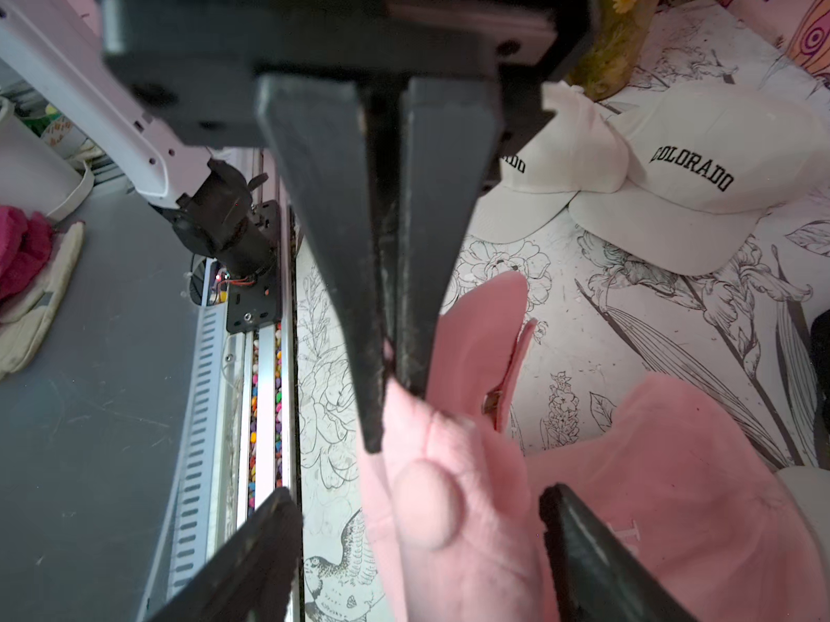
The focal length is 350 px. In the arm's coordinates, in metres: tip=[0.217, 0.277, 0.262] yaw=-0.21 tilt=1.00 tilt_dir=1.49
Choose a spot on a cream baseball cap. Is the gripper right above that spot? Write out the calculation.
Cream baseball cap: pixel (731, 150)
Where the gripper would land: (420, 507)
Gap right in the image: about 0.271 m
Gap up in the image: about 0.292 m
Image right, in the arm's axes = (cos(yaw), sin(yaw)) = (cos(-0.21), sin(-0.21)) = (0.978, -0.208)
Image up, in the arm's axes = (-sin(yaw), cos(yaw)) = (0.208, 0.978)
Move = gap right * image right + gap up * image up = 0.271 * (0.978, -0.208) + 0.292 * (0.208, 0.978) = (0.326, 0.229) m
Target = tip + move = (0.217, 0.277) + (0.326, 0.229) = (0.543, 0.506) m
Distance to move = sqrt(0.326^2 + 0.229^2) = 0.398 m
Lined up (within 0.02 m)? 0.398 >= 0.02, so no
